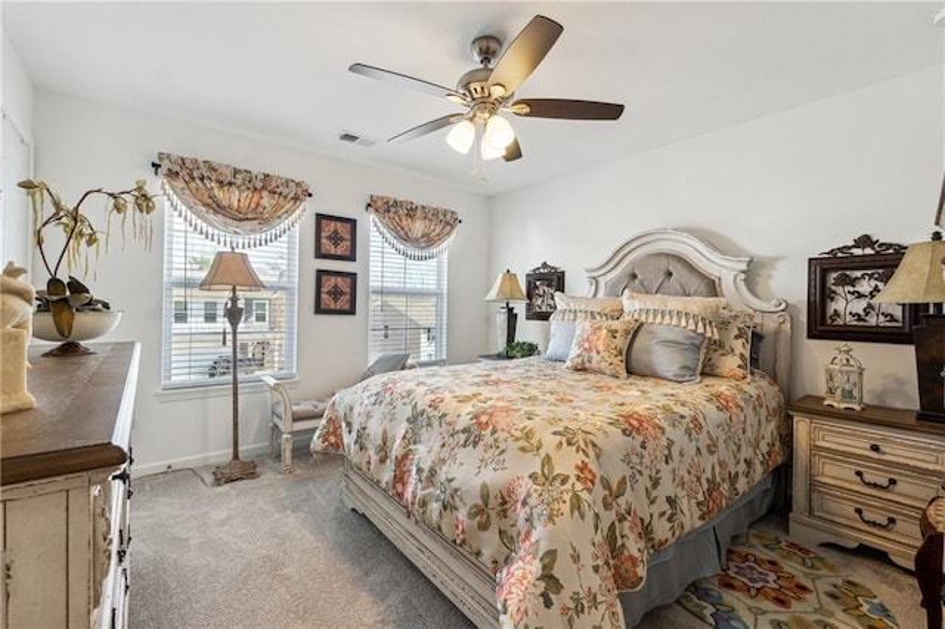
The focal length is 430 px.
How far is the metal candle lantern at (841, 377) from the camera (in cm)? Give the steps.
Edge pixels: (845, 343), (843, 409)
Real size ≈ 35.9 cm
Size in pixels = √((845 − 843)² + (409 − 343)²) = 66 px
Depth = focal length × real size ÷ size in pixels = 430 × 35.9 ÷ 66 = 233.9 cm
